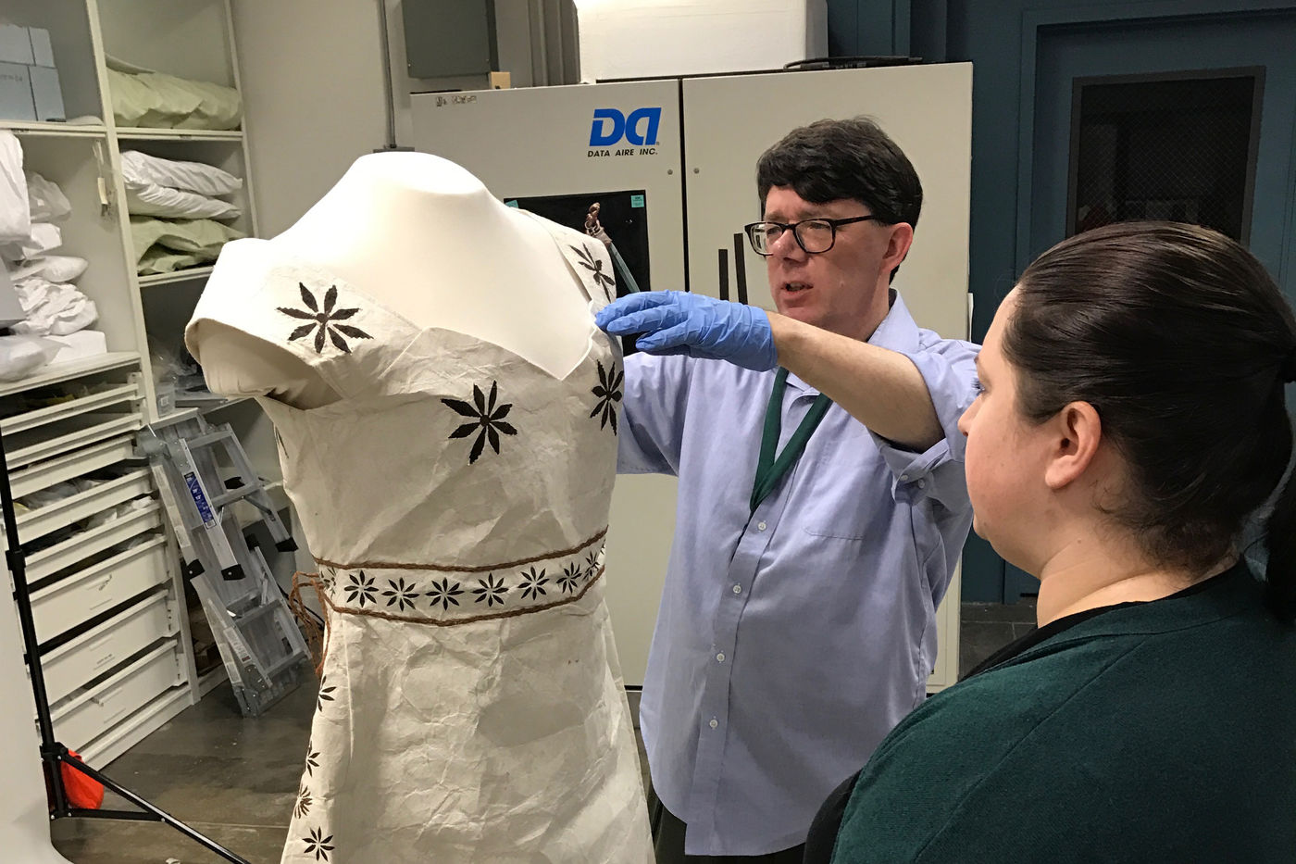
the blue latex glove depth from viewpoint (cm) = 152
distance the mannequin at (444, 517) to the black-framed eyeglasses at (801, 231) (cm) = 61
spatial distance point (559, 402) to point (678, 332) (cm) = 21
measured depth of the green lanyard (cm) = 168
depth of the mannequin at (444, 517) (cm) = 131
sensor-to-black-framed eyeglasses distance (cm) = 170
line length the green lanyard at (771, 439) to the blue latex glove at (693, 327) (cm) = 22
